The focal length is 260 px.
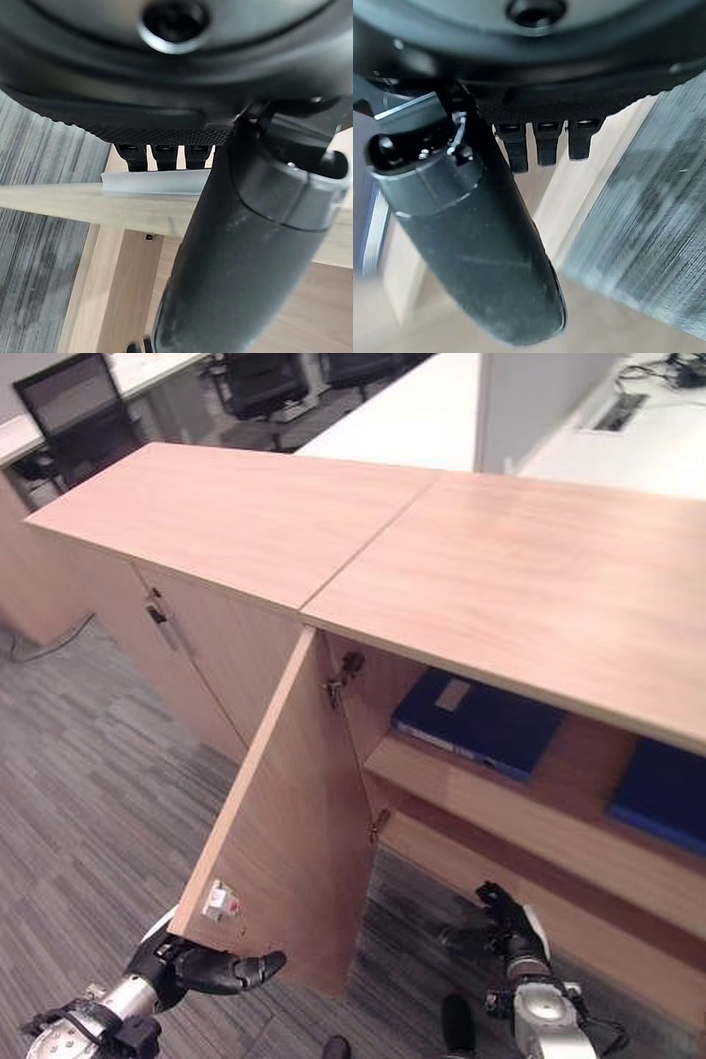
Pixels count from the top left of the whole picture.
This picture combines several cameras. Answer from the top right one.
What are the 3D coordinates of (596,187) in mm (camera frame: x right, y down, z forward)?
(136, 24, 540)

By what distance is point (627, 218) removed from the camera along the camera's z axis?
2.119ft

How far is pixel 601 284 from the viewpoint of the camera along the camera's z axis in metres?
0.680

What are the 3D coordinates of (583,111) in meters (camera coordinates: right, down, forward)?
(0.016, -0.019, 0.080)

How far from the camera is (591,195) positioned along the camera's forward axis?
547 millimetres

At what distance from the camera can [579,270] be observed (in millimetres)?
724

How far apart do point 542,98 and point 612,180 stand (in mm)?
638

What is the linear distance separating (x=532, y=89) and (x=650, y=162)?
61.8 cm

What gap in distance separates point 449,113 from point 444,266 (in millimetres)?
38

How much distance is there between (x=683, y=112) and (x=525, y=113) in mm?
609

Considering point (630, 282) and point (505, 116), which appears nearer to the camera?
point (505, 116)

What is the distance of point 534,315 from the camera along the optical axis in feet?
0.258

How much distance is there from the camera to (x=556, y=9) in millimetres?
45

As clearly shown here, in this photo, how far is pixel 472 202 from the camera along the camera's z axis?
6.0 cm

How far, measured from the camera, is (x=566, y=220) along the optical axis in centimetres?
56.6

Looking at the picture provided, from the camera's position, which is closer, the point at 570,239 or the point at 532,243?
the point at 532,243

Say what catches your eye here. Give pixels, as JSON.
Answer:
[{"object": "blue folder", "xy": [355, 206]}]

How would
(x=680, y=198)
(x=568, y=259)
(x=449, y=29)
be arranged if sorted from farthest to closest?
(x=568, y=259)
(x=680, y=198)
(x=449, y=29)
